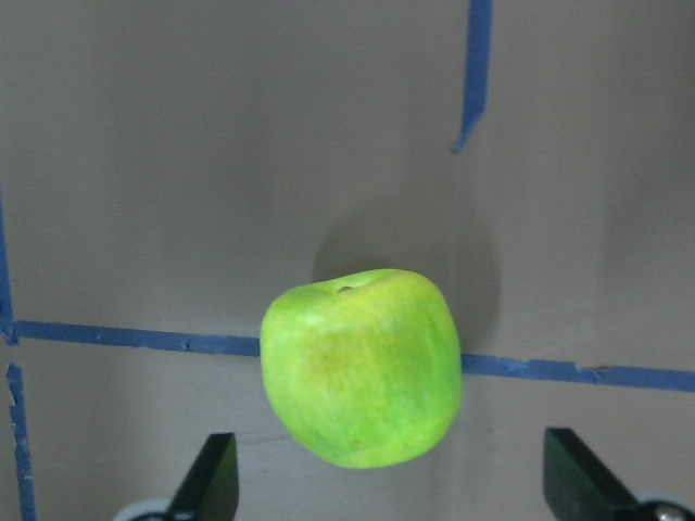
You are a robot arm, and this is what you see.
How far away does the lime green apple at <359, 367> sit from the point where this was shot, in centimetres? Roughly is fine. 19 cm
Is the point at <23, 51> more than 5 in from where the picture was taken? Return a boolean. true
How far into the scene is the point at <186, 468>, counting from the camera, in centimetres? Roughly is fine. 28 cm
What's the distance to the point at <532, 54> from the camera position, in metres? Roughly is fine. 0.21 m
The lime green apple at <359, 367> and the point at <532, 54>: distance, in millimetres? 150 mm
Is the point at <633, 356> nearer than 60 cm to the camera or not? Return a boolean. true
